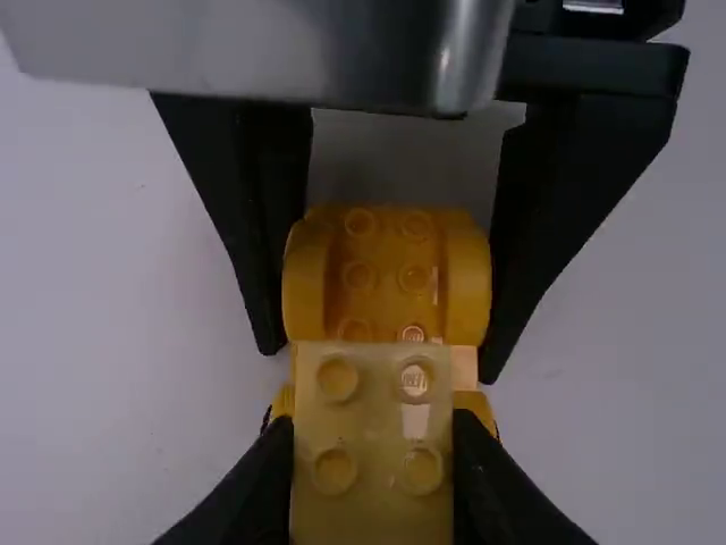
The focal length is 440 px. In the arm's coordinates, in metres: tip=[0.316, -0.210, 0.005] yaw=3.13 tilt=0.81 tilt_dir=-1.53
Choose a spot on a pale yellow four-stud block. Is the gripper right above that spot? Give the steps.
Pale yellow four-stud block: at (372, 414)
Going straight down, the gripper lands at: (374, 437)
Error right in the picture ≈ 0.000 m
Error up in the picture ≈ 0.004 m
Picture right, in the arm's axes = (cos(yaw), sin(yaw)) = (cos(3.13), sin(3.13)) = (-1.000, 0.012)
Picture up, in the arm's axes = (-sin(yaw), cos(yaw)) = (-0.012, -1.000)
Move = error right · picture right + error up · picture up = 0.000 · (-1.000, 0.012) + 0.004 · (-0.012, -1.000) = (0.000, -0.004) m
Target = tip + move = (0.316, -0.210) + (0.000, -0.004) = (0.316, -0.214) m
Distance to move = √(0.000² + (-0.004)²) = 0.004 m
Lined up (within 0.02 m)? 0.004 < 0.02, so yes
